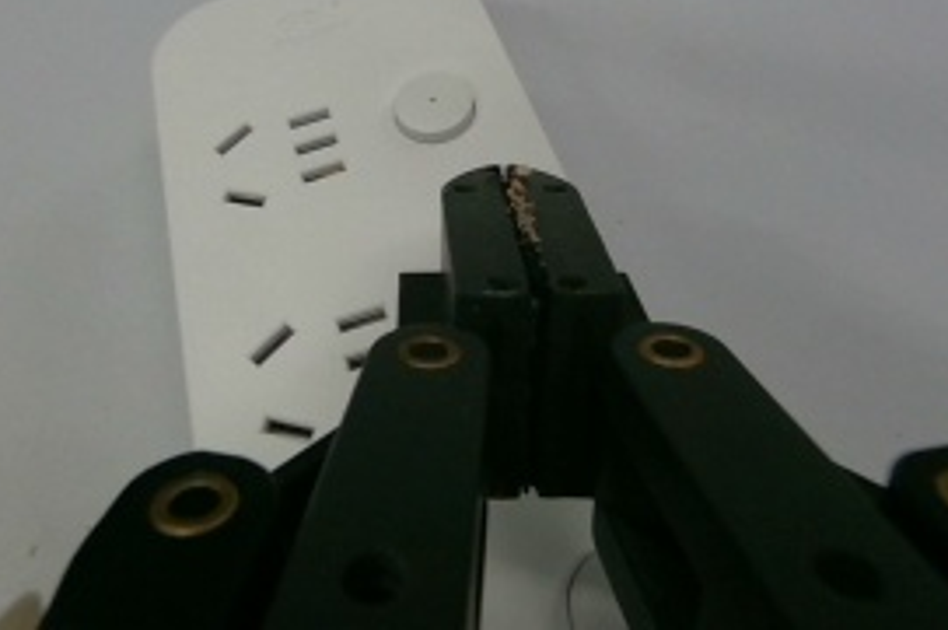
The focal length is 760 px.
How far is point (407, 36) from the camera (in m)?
0.146
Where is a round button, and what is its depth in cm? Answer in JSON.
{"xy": [439, 96], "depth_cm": 13.5}
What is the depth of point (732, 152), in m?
0.160
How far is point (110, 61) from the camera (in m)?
0.197
